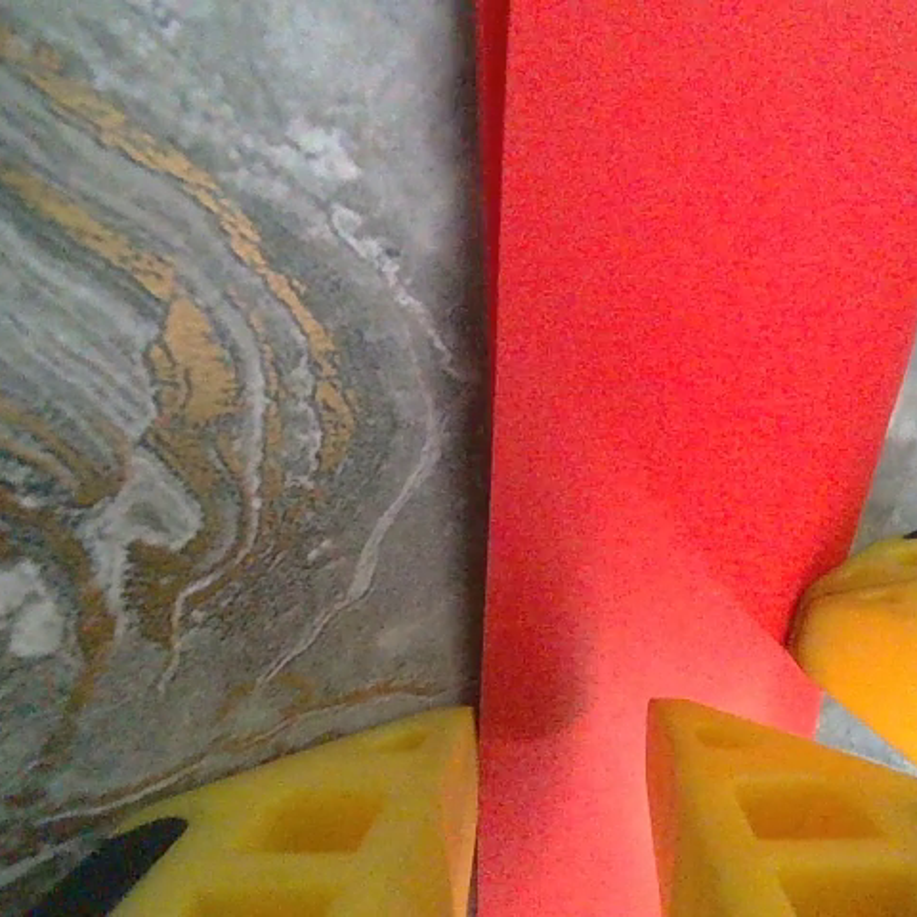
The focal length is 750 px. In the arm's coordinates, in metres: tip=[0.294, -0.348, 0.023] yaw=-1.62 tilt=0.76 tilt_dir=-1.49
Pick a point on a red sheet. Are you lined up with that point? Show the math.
Red sheet: pixel (721, 199)
Spot straight below the gripper: (519, 714)
Offset right in the image ≈ 0.030 m
Offset up in the image ≈ 0.063 m
Image right, in the arm's axes = (cos(yaw), sin(yaw)) = (cos(-1.62), sin(-1.62)) = (-0.049, -0.999)
Image up, in the arm's axes = (-sin(yaw), cos(yaw)) = (0.999, -0.049)
Move = offset right × image right + offset up × image up = 0.030 × (-0.049, -0.999) + 0.063 × (0.999, -0.049) = (0.061, -0.033) m
Goal = tip + move = (0.294, -0.348) + (0.061, -0.033) = (0.355, -0.381) m
Length of the move = √(0.061² + (-0.033)²) = 0.069 m
Lined up (within 0.02 m)? 0.069 ≥ 0.02, so no
